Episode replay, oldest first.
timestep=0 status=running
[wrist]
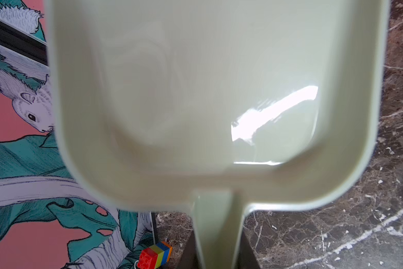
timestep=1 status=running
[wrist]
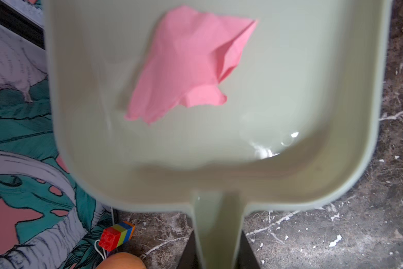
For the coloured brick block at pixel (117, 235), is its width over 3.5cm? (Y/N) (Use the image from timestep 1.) Y
